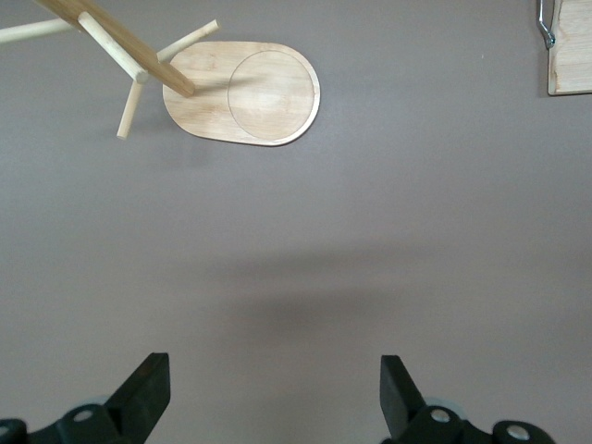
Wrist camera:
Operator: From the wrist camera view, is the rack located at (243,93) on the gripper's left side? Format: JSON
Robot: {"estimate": true}
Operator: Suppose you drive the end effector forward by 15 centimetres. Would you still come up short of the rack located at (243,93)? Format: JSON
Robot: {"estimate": true}
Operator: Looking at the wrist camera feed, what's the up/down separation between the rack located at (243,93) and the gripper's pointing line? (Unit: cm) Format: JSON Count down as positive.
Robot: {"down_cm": -21.5}
